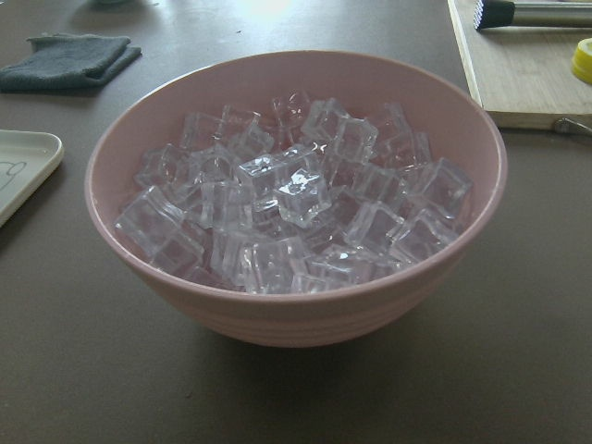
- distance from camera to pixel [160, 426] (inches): 8
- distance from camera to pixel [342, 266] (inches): 8
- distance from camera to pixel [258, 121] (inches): 11
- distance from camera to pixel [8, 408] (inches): 9
